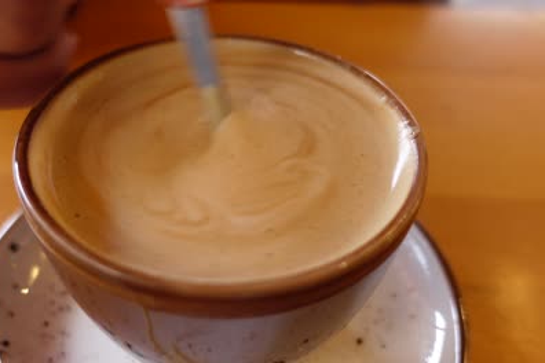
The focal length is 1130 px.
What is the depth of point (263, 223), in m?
0.302
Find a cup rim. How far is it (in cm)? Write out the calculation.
Position in the image: (207, 290)
Edges: (29, 220), (405, 228)
Size in the image = sqrt((405 - 29)^2 + (228 - 220)^2) = 376 px
Real size: about 9.2 cm
Distance from the camera = focal length * real size / size in the image = 1130 * 9.2 / 376 = 27.6 cm
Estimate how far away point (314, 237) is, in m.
0.299
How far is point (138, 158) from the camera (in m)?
0.325
